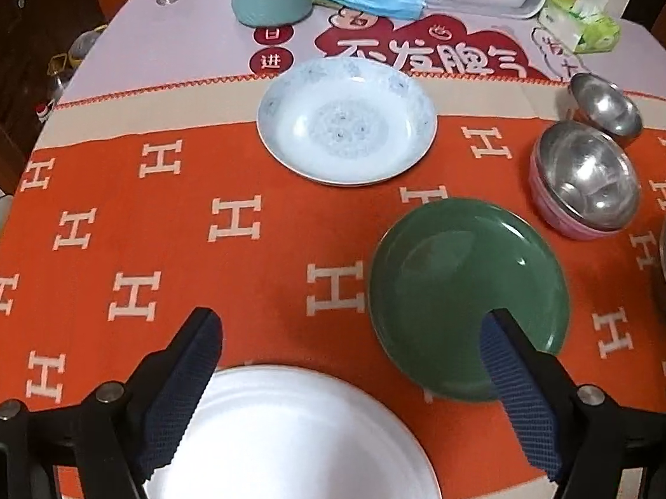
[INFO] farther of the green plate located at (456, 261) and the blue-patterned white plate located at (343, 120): The blue-patterned white plate.
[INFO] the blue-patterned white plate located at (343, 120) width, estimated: 7 inches.
